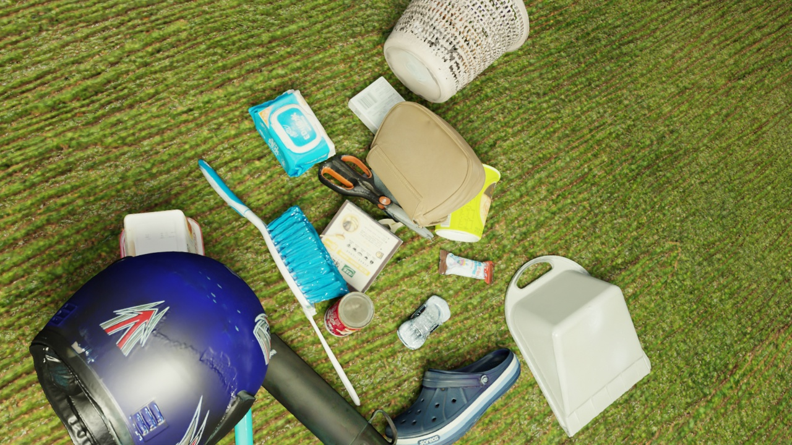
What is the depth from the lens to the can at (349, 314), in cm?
85.6
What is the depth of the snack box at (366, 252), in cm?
91.3
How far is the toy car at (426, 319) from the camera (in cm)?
94.2
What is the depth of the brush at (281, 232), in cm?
87.8
